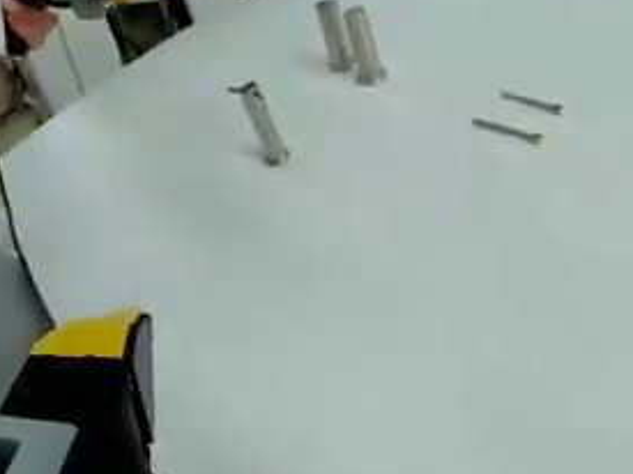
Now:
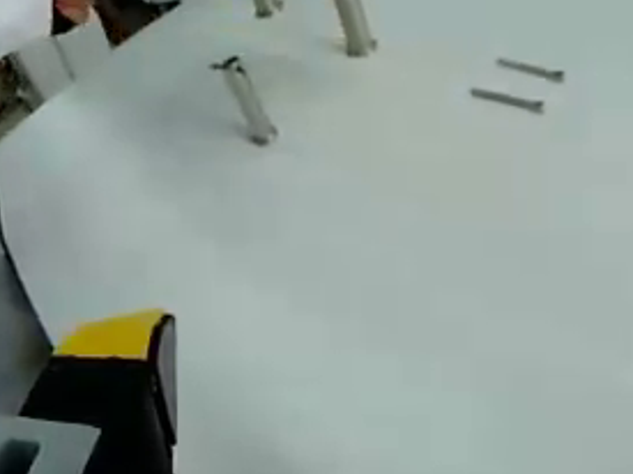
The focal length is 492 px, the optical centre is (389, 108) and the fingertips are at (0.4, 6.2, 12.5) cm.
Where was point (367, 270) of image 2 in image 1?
[369, 285]
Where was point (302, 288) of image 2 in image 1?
[307, 301]
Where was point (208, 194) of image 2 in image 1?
[216, 210]
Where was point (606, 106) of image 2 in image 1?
[606, 138]
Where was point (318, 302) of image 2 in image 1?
[322, 314]
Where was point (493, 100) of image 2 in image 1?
[495, 130]
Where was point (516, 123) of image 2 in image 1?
[518, 154]
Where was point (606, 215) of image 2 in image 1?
[598, 240]
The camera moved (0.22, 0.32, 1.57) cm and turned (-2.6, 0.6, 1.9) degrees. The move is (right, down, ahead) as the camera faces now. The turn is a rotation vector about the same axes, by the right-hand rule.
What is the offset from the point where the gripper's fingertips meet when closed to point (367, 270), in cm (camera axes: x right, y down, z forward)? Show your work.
In image 1: (369, 285)
Lens distortion: small
With the camera's turn undone = (369, 285) rotated by (2.6, -0.6, -1.9) degrees = (370, 261)
Disparity in y = 261 - 270 = -9 px, too small to triangulate
Depth ≈ 22.5 cm
Right of the camera ≈ -1.1 cm
Down from the camera ≈ 7.7 cm
From the fingertips = (right, down, depth) - fingertips = (-1.1, 7.7, 22.5) - (0.4, 6.2, 12.5) = (-1.5, 1.5, 10.0) cm
Between the fingers? no
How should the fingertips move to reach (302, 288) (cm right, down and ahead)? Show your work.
In image 1: (307, 301)
Lens distortion: too large to triangulate
Depth ≈ 22.4 cm
Right of the camera ≈ -4.2 cm
Down from the camera ≈ 8.7 cm
From the fingertips = (right, down, depth) - fingertips = (-4.2, 8.7, 22.4) - (0.4, 6.2, 12.5) = (-4.6, 2.5, 9.9) cm
Between the fingers? no
